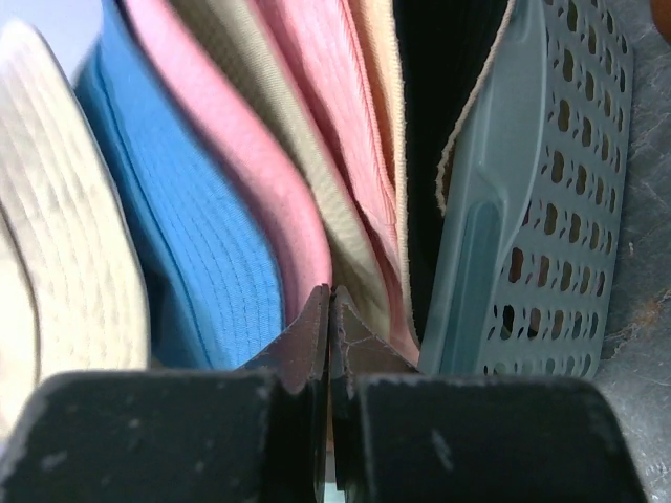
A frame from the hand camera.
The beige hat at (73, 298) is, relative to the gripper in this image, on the left.
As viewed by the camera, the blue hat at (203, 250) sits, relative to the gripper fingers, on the left.
